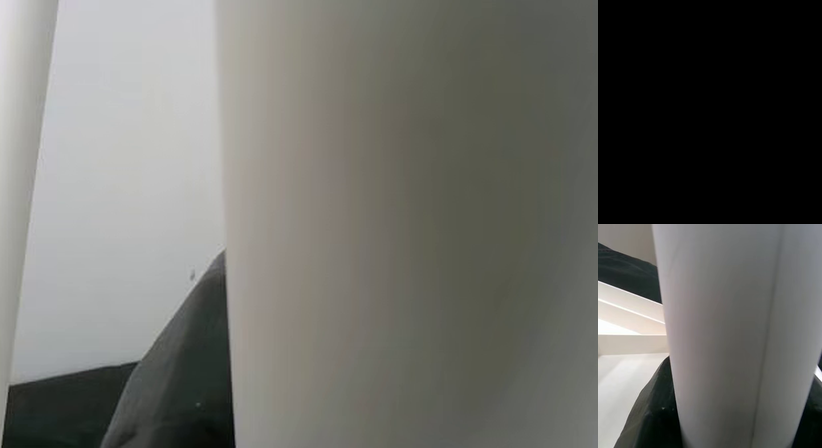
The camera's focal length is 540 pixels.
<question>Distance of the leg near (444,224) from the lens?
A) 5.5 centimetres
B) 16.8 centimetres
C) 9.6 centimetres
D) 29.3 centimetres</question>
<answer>A</answer>
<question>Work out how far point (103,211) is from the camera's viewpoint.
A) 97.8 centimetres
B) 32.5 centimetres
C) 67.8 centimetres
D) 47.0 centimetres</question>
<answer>D</answer>
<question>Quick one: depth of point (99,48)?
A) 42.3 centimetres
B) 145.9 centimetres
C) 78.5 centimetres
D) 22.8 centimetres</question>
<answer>A</answer>
